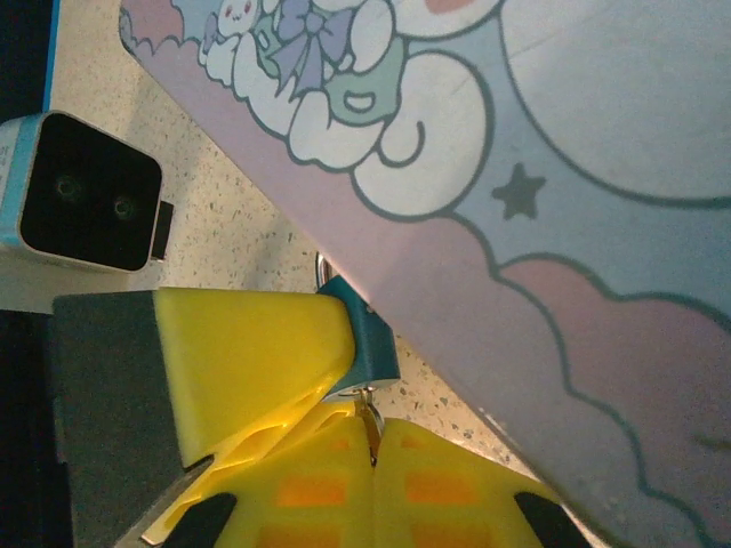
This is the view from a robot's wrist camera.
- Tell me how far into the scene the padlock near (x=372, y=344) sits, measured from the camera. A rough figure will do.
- around 9 cm
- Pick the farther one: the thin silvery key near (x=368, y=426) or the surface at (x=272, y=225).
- the surface at (x=272, y=225)
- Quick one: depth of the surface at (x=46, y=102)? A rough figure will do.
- around 54 cm
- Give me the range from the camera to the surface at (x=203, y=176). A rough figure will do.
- around 25 cm
